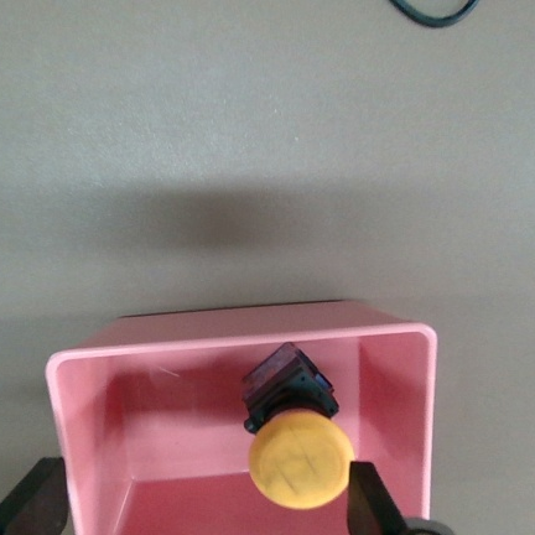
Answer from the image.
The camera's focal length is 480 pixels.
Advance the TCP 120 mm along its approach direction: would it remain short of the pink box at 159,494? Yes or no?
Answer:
No
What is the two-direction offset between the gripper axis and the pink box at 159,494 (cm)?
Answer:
Move the gripper 3.3 cm left and 5.5 cm down.
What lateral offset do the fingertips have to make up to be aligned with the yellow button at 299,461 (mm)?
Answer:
That's 31 mm right.
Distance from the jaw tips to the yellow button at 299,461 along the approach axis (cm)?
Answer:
1.0 cm.
